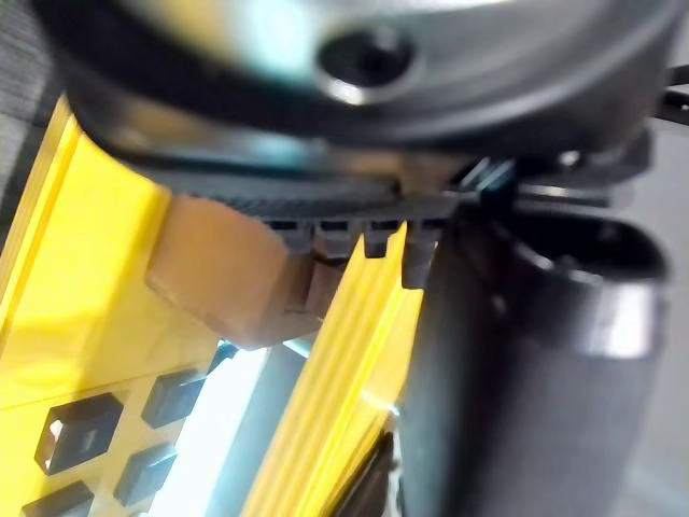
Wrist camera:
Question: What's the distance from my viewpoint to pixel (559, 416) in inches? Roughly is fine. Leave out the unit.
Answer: 2

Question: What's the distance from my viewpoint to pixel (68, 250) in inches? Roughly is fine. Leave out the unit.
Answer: 21

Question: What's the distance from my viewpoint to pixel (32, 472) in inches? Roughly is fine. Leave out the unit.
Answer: 26

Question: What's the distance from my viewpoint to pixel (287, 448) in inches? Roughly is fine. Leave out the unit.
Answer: 11

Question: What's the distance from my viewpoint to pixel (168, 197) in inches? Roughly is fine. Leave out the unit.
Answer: 25

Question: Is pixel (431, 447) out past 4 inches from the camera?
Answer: no

